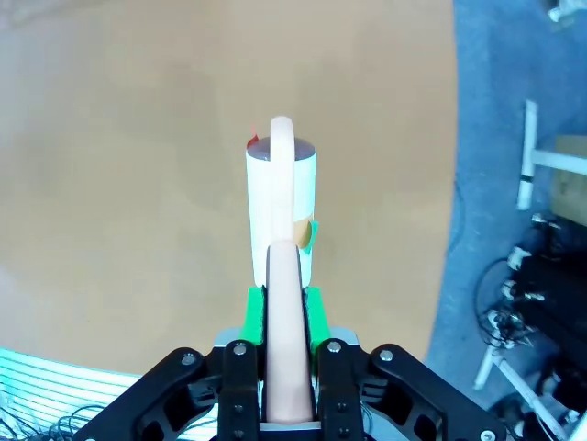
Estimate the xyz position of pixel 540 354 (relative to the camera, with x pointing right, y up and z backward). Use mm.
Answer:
(1455, -750, -1458)

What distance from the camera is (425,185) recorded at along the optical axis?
35.8 cm

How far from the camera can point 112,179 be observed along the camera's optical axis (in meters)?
0.33

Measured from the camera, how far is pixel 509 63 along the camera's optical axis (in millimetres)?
1045

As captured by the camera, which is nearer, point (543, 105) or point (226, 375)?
point (226, 375)

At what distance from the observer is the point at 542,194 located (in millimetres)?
1208

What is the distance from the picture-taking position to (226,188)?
342 mm

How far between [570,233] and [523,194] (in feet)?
1.28

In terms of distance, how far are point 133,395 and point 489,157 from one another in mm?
1384

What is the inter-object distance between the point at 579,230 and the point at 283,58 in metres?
1.70

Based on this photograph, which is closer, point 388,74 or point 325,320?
point 325,320

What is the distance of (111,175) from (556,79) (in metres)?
1.70

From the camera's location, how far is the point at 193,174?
336 millimetres

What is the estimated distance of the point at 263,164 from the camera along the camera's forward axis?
0.17m

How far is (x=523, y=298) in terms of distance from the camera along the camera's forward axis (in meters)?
1.20

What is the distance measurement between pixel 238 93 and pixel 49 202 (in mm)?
266

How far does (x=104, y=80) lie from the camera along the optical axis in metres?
0.30

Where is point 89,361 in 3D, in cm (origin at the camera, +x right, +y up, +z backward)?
(-29.7, -19.5, -38.7)

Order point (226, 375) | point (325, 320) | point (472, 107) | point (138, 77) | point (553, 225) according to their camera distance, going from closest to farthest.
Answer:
point (226, 375) < point (325, 320) < point (138, 77) < point (472, 107) < point (553, 225)

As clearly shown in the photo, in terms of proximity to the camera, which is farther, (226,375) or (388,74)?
(388,74)

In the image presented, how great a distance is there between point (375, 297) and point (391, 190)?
0.13m

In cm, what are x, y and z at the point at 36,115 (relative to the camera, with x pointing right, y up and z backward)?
(-31.3, 13.5, -29.8)

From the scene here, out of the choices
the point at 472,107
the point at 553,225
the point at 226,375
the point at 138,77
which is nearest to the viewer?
the point at 226,375
